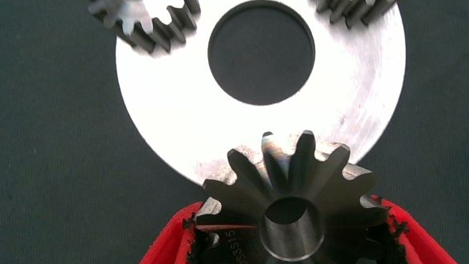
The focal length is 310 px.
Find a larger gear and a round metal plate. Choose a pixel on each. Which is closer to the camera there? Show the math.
Larger gear: at (302, 227), depth: about 9.0 cm
Round metal plate: at (181, 112), depth: about 14.9 cm
Comparison: 9.0 < 14.9
Answer: larger gear
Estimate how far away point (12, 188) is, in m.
0.15
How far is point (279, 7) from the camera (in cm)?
15.3
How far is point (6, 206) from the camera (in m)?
0.15
